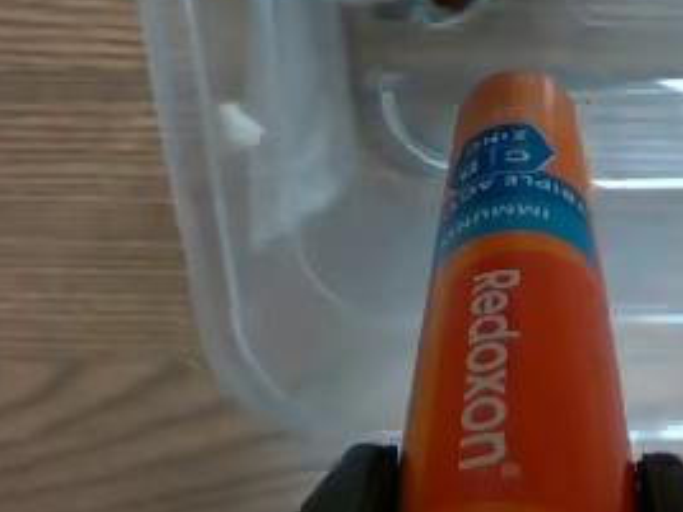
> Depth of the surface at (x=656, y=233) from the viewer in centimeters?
22 cm, roughly.
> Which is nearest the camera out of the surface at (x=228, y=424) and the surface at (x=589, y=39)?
The closer one is the surface at (x=589, y=39).
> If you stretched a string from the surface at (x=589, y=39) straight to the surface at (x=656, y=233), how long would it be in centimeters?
That's roughly 6 cm.
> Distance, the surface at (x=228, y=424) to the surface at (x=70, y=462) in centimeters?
Approximately 5 cm.
